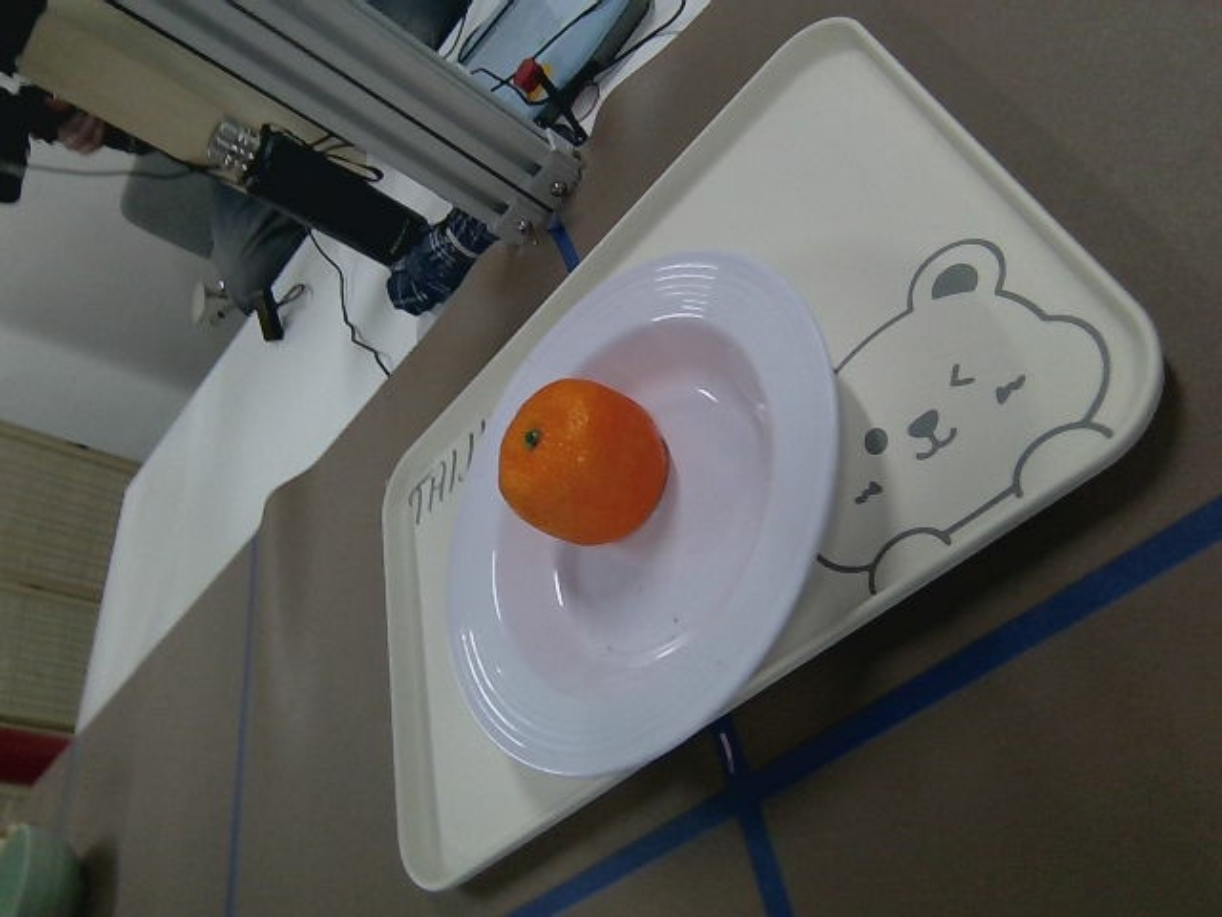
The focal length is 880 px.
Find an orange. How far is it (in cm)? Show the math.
Pixel: (583, 449)
Opposite edges: (508, 425), (657, 499)
Apparent size = √((657 - 508)² + (499 - 425)²) = 166 px
True size ≈ 7.3 cm
Depth = focal length · true size / apparent size = 880 · 7.3 / 166 = 38.7 cm
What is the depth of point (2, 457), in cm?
207.6
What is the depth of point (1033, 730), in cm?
24.6
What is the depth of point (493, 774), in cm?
41.0
